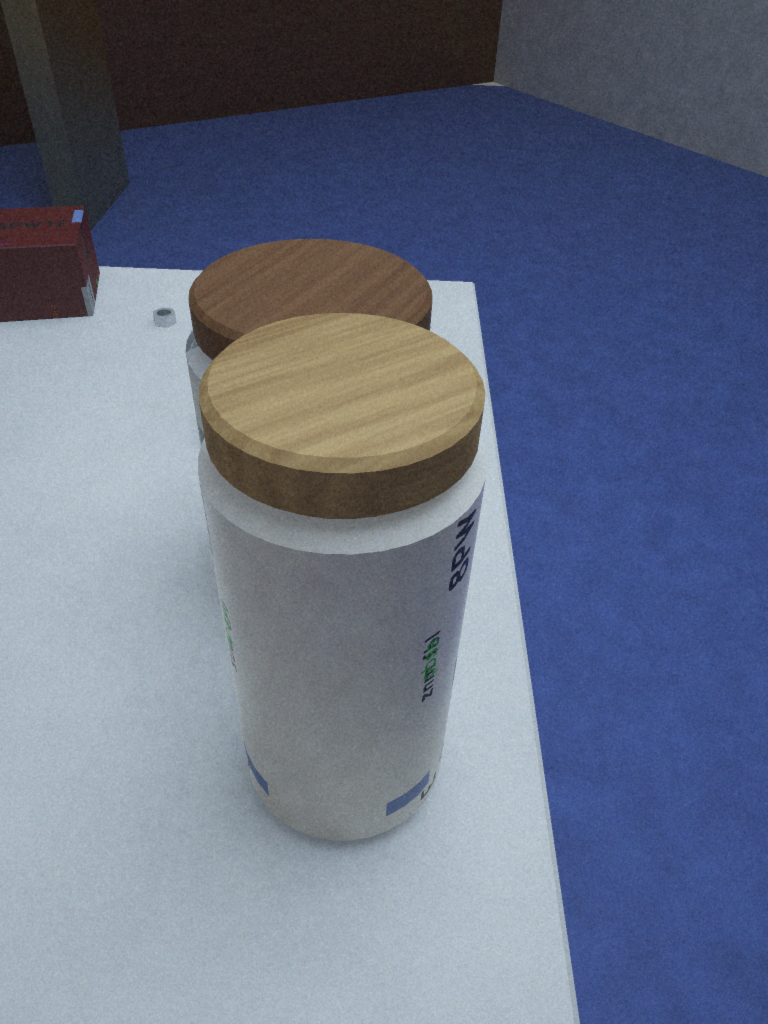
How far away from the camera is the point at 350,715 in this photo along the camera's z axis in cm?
18.1

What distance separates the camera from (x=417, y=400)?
0.489ft

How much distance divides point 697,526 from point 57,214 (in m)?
1.36

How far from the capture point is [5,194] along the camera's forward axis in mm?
2750

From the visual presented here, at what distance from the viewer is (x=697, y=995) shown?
89.4cm

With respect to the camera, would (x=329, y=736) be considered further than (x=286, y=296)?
No

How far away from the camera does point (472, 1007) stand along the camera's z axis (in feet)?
0.66

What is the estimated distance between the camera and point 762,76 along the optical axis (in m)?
3.06

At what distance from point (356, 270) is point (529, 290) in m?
2.18

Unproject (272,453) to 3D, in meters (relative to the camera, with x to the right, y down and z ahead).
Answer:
(-0.020, -0.011, 0.136)

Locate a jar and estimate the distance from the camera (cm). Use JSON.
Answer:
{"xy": [342, 556], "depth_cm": 14.5}

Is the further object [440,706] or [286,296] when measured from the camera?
[286,296]

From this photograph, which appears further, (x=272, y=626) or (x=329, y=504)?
(x=272, y=626)

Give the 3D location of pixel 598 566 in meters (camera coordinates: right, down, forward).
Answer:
(0.407, 0.103, 1.423)

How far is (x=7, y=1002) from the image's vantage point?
0.20 metres

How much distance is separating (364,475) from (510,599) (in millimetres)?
187

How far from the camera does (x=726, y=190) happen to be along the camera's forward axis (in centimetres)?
303.8

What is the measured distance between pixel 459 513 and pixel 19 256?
1.308 ft
